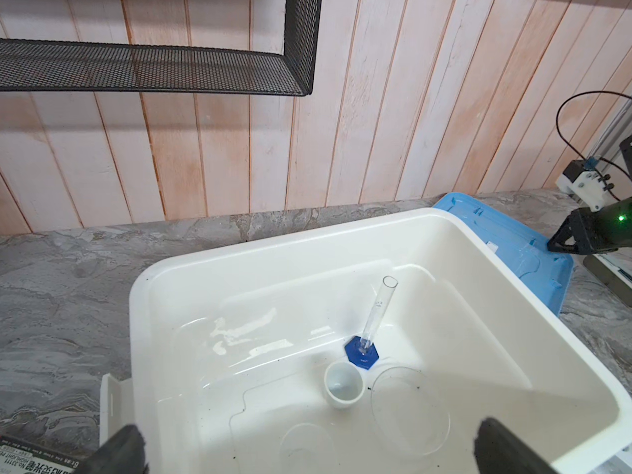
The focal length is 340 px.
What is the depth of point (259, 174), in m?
0.555
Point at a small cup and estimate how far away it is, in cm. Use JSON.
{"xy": [343, 377], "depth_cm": 38.3}
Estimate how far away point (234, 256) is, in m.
0.294
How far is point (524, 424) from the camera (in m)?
0.305
